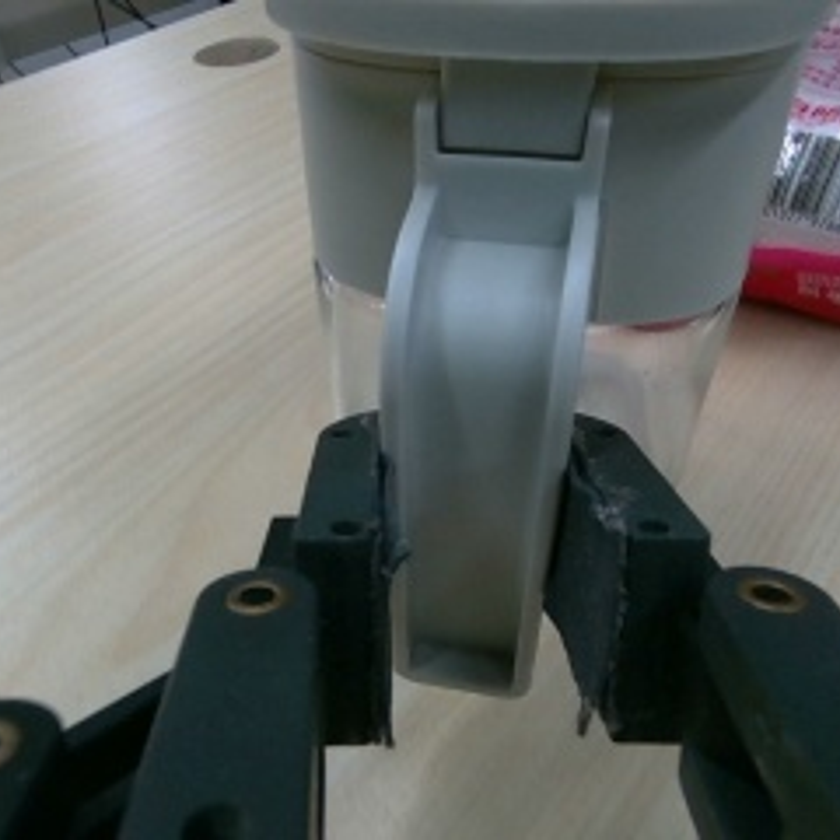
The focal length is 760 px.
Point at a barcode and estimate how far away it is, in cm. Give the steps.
Position in the image: (824, 166)
Opposite edges: (815, 224), (836, 139)
Apparent size = √((836 − 815)² + (224 − 139)²) = 88 px
Actual size ≈ 2.1 cm
Distance = focal length × actual size / apparent size = 760 × 2.1 / 88 = 18.1 cm
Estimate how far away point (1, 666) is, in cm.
15.5
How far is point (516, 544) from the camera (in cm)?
8.9
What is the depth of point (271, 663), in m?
0.06
